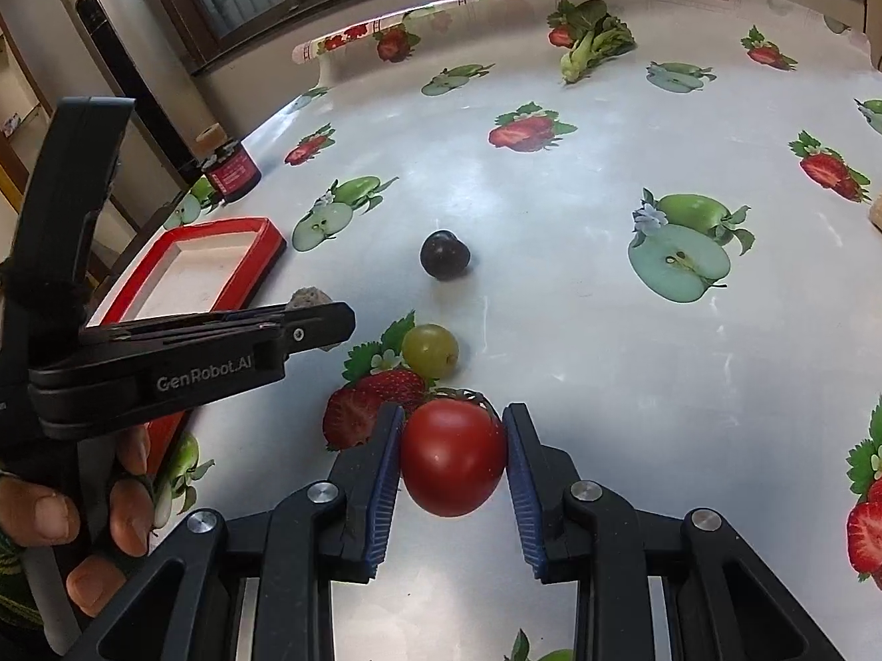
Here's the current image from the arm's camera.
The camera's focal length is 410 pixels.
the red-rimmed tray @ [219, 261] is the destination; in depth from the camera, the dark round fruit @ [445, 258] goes farther
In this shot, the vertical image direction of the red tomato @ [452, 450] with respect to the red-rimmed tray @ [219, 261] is down.
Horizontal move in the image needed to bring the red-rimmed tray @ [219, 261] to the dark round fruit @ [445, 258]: right.
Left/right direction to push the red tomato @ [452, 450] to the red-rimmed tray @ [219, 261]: left.
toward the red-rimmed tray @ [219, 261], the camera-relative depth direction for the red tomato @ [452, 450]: farther
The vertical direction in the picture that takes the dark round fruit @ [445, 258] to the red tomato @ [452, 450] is down.
